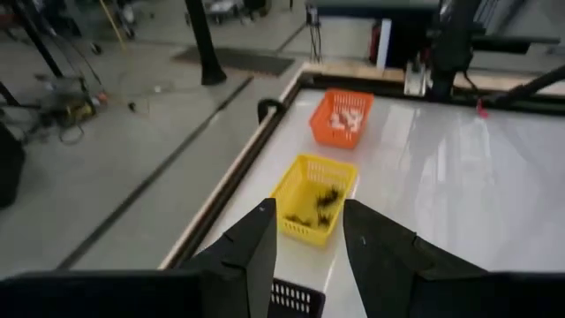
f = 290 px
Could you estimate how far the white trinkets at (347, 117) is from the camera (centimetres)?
68.8 centimetres or so.

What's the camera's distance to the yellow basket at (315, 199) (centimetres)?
About 51.3 centimetres.

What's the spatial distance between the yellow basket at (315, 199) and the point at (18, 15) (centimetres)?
About 360.8 centimetres.

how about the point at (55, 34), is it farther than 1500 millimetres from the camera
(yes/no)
yes

